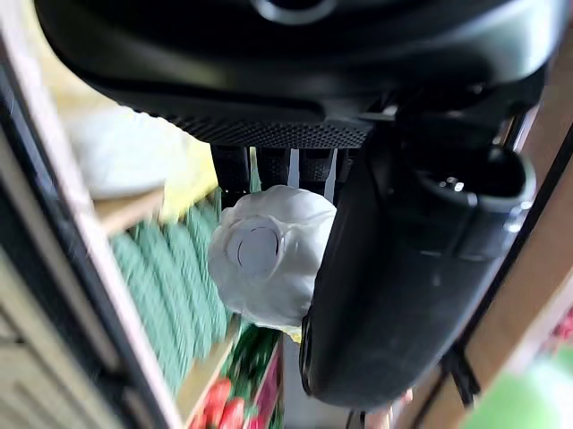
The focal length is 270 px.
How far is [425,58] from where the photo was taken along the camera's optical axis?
0.042 m

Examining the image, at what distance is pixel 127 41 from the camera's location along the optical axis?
0.044m

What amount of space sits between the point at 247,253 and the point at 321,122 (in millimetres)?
55

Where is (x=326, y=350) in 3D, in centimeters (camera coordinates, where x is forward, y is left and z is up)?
(6.8, -0.7, -3.1)

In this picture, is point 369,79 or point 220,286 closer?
point 369,79

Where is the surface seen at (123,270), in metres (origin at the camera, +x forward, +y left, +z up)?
(0.268, 0.174, -0.044)

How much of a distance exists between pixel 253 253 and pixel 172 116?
5.2cm

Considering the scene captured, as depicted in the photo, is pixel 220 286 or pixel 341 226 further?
pixel 220 286

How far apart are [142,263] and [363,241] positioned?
0.308m

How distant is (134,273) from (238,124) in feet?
0.908

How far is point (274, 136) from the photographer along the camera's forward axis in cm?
7.9

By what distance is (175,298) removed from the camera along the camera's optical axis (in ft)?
1.178

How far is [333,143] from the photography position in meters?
0.082

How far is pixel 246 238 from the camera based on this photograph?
0.329 ft

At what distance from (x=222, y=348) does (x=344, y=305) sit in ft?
1.812

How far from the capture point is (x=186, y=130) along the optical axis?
71mm

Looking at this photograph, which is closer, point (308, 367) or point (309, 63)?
point (309, 63)

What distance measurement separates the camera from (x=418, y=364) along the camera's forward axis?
0.063m

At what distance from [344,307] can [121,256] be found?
0.910ft

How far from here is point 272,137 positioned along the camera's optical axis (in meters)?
0.079

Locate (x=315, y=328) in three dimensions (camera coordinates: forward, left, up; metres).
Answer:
(0.072, -0.004, -0.027)

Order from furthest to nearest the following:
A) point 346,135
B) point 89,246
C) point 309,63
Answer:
point 89,246
point 346,135
point 309,63

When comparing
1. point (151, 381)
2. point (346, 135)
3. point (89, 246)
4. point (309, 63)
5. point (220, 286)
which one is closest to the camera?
point (309, 63)
